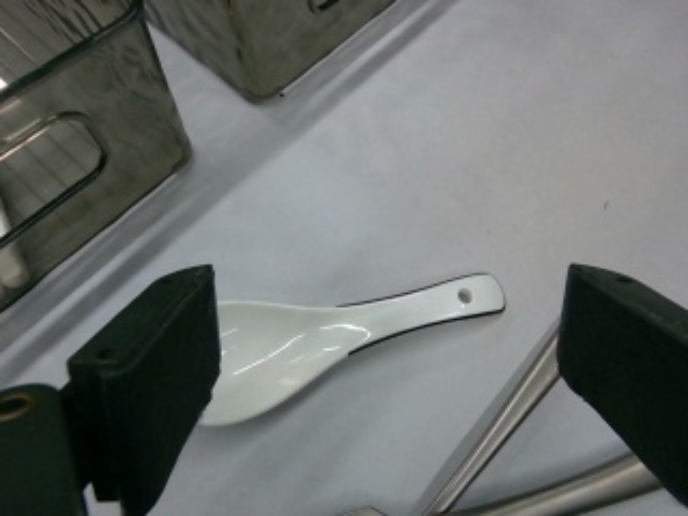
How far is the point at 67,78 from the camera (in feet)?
0.433

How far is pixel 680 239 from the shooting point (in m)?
0.205

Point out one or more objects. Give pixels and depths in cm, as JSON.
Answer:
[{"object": "glossy white ceramic spoon", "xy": [327, 332], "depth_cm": 17.1}]

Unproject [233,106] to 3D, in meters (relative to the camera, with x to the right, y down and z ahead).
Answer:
(-0.051, -0.071, 0.218)

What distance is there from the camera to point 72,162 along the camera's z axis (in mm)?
201

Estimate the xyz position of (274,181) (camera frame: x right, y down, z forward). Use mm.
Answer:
(-30, -33, 205)

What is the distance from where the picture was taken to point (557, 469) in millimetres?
167

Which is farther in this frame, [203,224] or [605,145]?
[605,145]

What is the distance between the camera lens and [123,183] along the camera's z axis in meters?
0.179

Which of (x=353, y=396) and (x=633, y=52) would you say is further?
(x=633, y=52)

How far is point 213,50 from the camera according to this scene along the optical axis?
0.672ft

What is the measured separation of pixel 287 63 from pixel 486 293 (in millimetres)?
133

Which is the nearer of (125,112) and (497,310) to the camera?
(125,112)

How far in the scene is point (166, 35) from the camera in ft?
0.756

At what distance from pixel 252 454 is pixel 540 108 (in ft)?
0.666

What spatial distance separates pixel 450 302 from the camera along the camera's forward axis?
17.7 cm

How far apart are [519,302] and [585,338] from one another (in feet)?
0.343

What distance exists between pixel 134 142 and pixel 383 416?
0.135m
